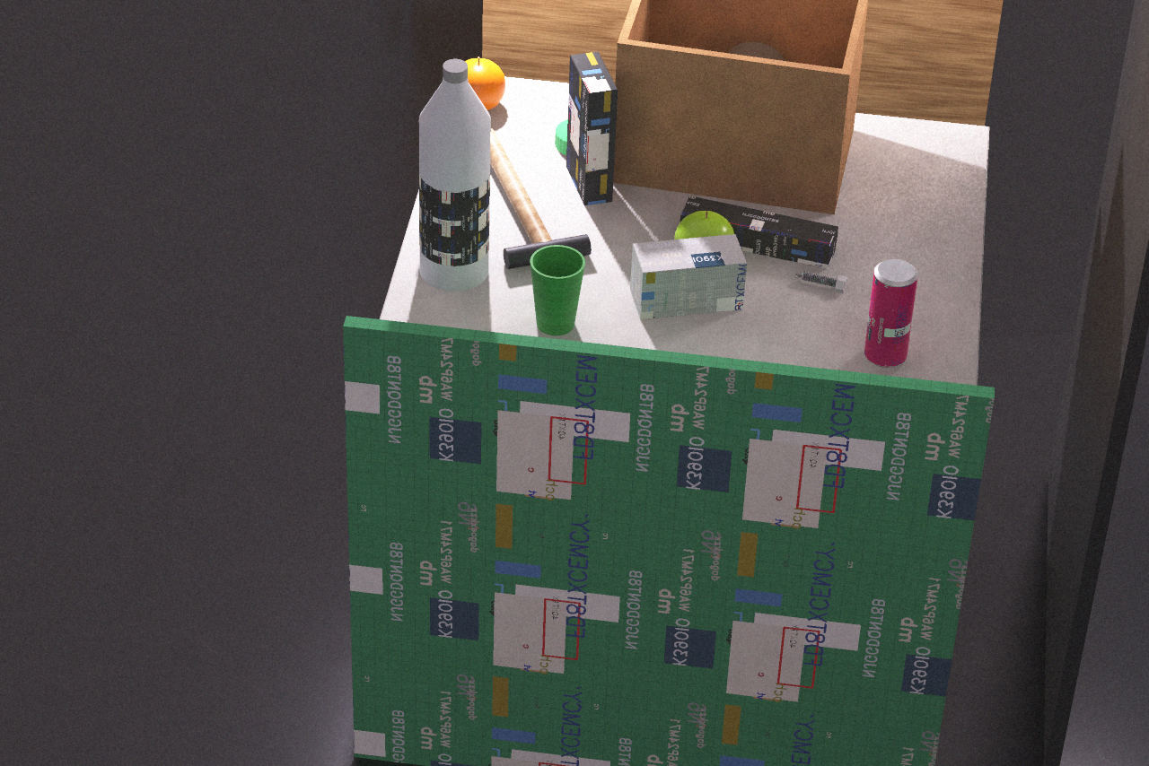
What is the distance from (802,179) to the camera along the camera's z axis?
3776 mm

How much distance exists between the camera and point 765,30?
12.687 feet

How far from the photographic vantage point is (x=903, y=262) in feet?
11.498

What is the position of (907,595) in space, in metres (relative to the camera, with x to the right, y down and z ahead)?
(0.409, 0.261, 3.552)

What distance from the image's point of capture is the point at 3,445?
14.237 ft

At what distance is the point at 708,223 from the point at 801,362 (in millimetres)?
229

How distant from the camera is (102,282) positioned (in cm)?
464.9

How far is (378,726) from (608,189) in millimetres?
772

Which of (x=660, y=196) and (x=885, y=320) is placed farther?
(x=660, y=196)

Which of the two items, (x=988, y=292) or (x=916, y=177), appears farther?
(x=988, y=292)

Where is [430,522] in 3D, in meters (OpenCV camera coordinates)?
(-0.179, 0.173, 3.584)

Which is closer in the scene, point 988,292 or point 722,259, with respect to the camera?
point 722,259

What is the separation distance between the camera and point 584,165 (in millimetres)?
3762

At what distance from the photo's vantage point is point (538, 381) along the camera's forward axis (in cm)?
341.6

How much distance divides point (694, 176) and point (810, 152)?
0.531 ft

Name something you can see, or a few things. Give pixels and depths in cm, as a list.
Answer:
- box (688, 276): 358.8 cm

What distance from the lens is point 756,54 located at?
3.829 meters

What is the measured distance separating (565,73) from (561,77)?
0.034 feet
